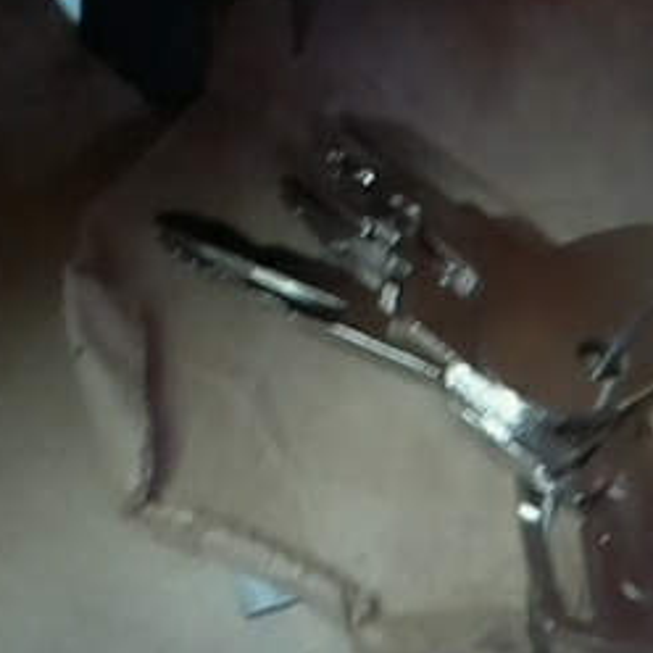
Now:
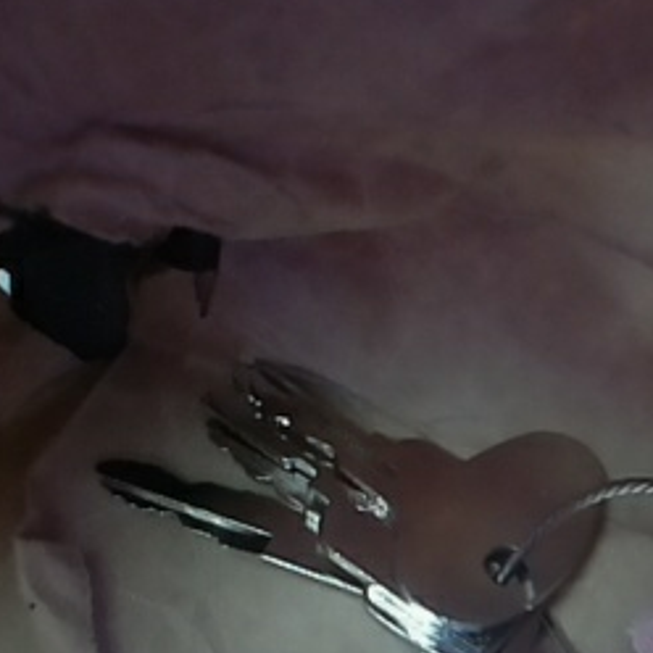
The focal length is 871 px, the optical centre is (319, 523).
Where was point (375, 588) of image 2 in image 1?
[454, 372]
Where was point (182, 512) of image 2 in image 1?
[250, 274]
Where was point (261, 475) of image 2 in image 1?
[336, 243]
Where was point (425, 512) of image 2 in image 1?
[513, 296]
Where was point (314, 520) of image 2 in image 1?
[391, 295]
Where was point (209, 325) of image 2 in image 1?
[300, 69]
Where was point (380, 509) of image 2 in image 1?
[466, 283]
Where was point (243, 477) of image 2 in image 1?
[316, 245]
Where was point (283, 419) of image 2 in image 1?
[366, 175]
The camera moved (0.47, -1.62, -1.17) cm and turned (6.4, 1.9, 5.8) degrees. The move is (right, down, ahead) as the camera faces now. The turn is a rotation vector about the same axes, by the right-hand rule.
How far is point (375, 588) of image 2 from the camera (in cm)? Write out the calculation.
Match in image 1: (454, 372)
Lens distortion: small
Without the rotation = (454, 372) rotated by (-6.4, -1.9, -5.8) degrees = (412, 460)
Parallax in y = 460 - 588 = -128 px
Pixels from centre = 460 - 523 = -63 px
Depth = (focal length · move down - pixels from centre · move ahead) / parallax = (871 · (-1.62) - (-63) · (-1.17)) / (-128) = (-1411.02 - 73.71) / (-128) = -1484.73 / (-128) = 11.6 cm
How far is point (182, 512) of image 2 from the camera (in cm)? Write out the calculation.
Match in image 1: (250, 274)
Lens distortion: small
Without the rotation = (250, 274) rotated by (-6.4, -1.9, -5.8) degrees = (203, 385)
Parallax in y = 385 - 512 = -127 px
Pixels from centre = 385 - 523 = -138 px
Depth = (focal length · move down - pixels from centre · move ahead) / parallax = (871 · (-1.62) - (-138) · (-1.17)) / (-127) = (-1411.02 - 161.46) / (-127) = -1572.48 / (-127) = 12.4 cm
